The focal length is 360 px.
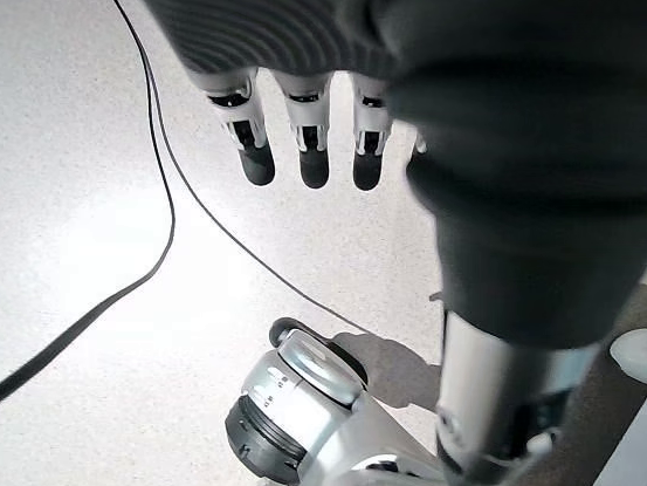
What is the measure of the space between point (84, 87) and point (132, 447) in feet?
2.01

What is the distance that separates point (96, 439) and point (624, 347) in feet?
3.04

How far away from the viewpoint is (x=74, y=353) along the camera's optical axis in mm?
580

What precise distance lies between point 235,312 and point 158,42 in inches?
19.42

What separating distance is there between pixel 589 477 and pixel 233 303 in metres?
0.70

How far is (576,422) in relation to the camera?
60.4 cm

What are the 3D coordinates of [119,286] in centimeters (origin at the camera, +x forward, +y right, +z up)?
(60.4, -33.7, -7.3)

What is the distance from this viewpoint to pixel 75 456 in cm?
54.8

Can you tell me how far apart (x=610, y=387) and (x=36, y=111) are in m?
1.12

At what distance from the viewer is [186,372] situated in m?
0.58

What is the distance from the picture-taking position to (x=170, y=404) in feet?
1.87

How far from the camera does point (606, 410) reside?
604 millimetres

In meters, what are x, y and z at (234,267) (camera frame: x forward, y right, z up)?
(0.627, -0.155, -0.043)

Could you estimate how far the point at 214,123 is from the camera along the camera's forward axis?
2.193 feet

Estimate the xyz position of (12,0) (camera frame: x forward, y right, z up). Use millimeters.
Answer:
(709, -555, 427)

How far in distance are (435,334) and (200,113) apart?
57.2 centimetres

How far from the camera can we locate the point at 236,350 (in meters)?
0.60

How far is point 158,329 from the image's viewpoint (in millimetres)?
595
